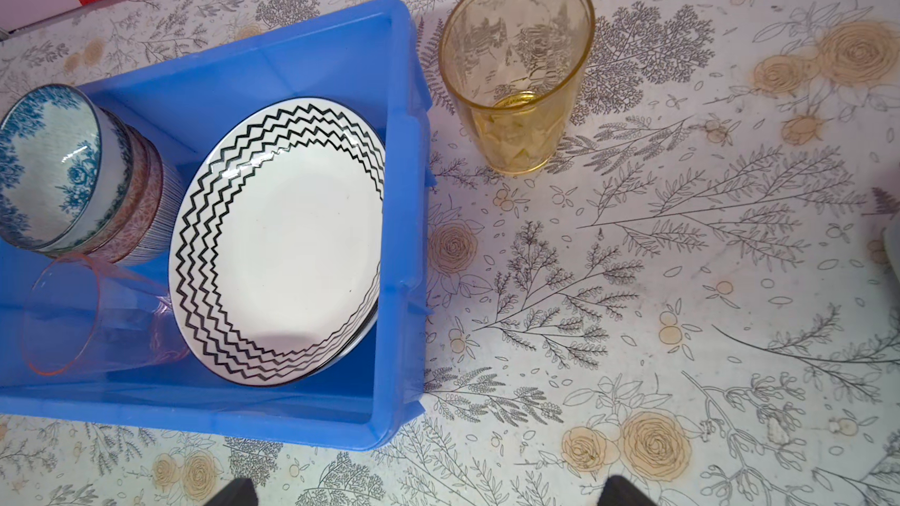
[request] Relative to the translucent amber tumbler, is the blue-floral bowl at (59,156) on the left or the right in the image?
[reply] left
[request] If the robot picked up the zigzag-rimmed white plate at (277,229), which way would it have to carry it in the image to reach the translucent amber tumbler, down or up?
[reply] up
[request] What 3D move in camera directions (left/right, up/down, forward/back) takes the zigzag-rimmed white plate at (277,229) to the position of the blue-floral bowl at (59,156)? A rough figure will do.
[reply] left: 18 centimetres; up: 6 centimetres; back: 0 centimetres
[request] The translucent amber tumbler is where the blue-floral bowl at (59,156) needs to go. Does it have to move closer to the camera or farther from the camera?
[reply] closer
